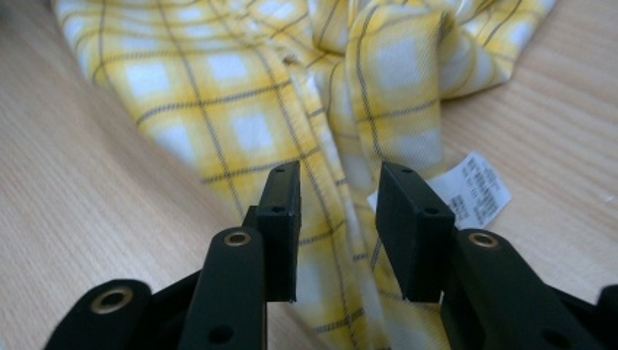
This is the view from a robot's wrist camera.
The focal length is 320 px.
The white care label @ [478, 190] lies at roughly 12.0 centimetres from the camera.
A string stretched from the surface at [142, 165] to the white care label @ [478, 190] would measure 14.3 centimetres.
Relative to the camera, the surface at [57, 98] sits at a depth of 16.9 centimetres.
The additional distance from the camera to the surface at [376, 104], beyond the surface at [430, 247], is 4.6 centimetres.
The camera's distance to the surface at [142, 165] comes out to 14.4 centimetres.
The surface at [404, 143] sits 11.3 centimetres from the camera.
